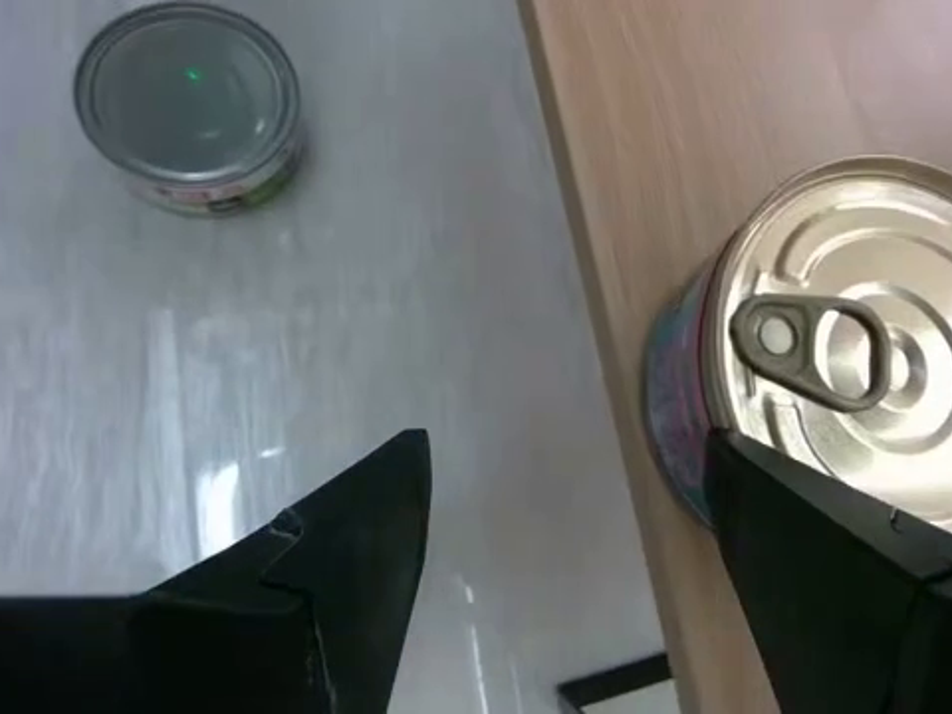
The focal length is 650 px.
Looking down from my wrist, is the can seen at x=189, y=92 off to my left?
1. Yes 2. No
1.
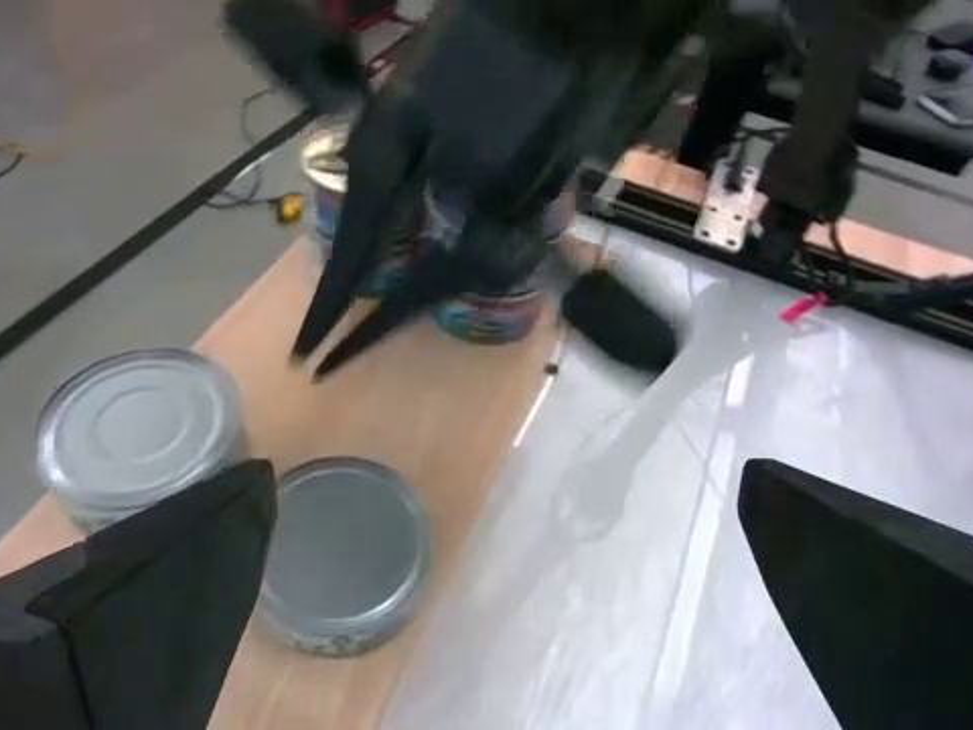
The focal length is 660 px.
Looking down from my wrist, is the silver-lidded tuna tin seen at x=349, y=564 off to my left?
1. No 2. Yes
2.
